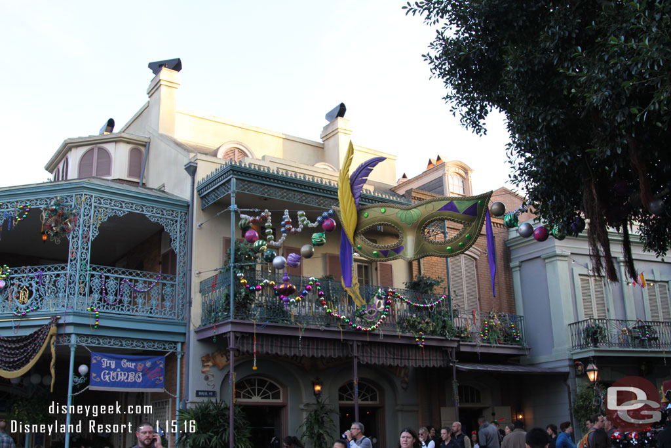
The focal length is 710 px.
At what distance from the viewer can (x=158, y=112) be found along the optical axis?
19.6m

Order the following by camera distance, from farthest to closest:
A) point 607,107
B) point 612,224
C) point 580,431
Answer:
point 580,431
point 612,224
point 607,107

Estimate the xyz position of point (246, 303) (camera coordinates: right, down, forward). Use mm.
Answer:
(-1914, 1709, 15391)

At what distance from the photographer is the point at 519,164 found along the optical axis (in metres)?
11.3

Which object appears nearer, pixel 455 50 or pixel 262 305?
pixel 455 50

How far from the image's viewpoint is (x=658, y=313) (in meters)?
21.8

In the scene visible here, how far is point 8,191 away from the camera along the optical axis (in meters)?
15.1

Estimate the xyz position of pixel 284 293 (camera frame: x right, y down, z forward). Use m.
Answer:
(-1.09, 1.47, 15.16)

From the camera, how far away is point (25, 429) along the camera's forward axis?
15359 millimetres

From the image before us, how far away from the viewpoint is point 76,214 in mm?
15078

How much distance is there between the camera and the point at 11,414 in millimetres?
15305

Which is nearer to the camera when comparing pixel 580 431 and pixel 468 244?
pixel 468 244

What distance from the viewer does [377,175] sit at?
23000mm

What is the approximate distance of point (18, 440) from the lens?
1631 cm

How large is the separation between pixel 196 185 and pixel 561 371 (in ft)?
35.6

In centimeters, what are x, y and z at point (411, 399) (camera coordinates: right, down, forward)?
(199, 457, 1859)

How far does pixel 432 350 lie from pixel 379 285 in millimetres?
2131

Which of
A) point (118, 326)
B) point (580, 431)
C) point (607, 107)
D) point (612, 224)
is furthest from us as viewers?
point (580, 431)

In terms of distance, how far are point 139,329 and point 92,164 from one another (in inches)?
233

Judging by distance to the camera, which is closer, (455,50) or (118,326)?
(455,50)

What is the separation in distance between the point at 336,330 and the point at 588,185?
7.48 metres

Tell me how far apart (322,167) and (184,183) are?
451cm

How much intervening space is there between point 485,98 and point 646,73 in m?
3.76
